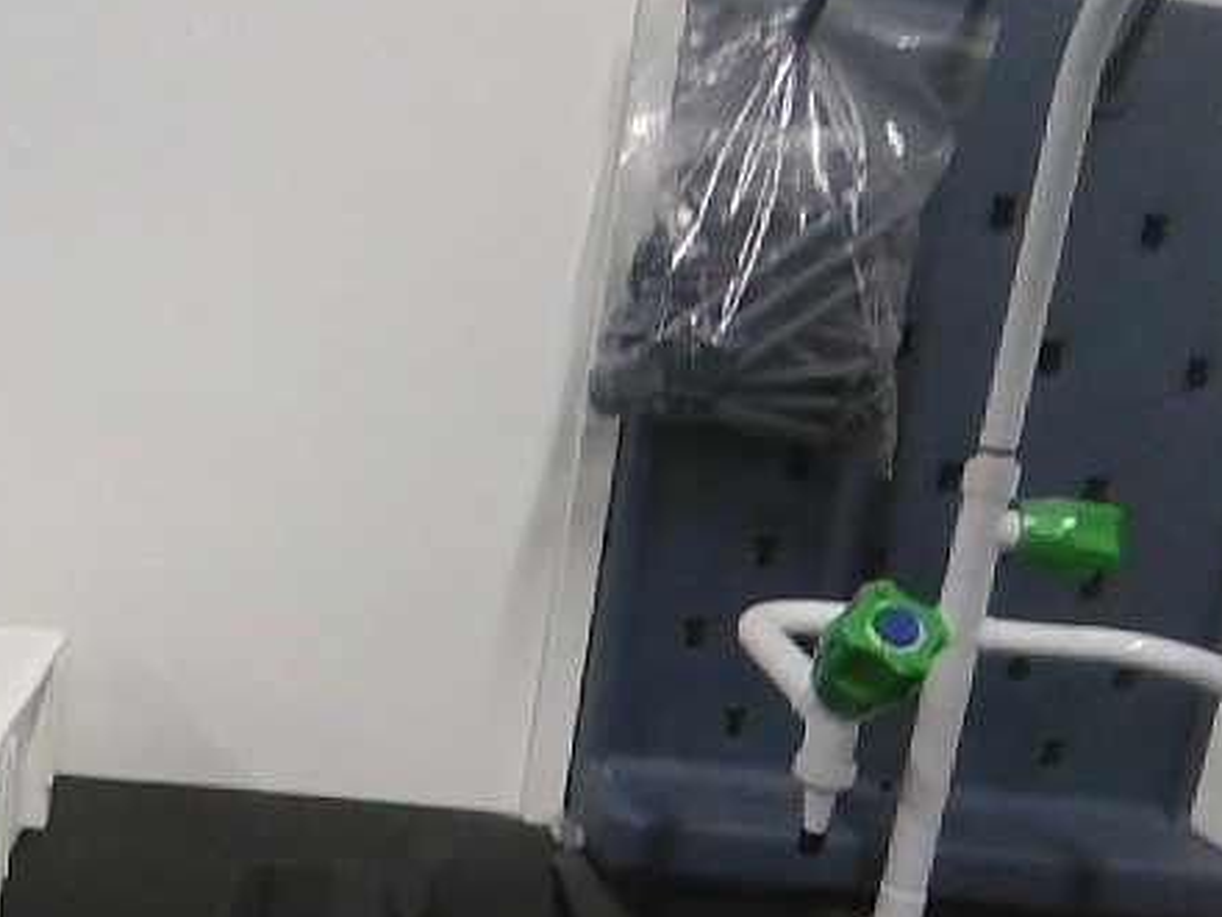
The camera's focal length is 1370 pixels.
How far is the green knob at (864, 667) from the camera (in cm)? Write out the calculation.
True span: about 5.4 cm
Edge pixels: (836, 711), (911, 598)
Apparent span = sqrt((911 - 836)^2 + (711 - 598)^2) = 136 px
Depth = focal length * true span / apparent span = 1370 * 5.4 / 136 = 54.4 cm
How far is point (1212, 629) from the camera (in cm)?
86.0
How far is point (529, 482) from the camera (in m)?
0.846
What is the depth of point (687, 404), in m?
0.745
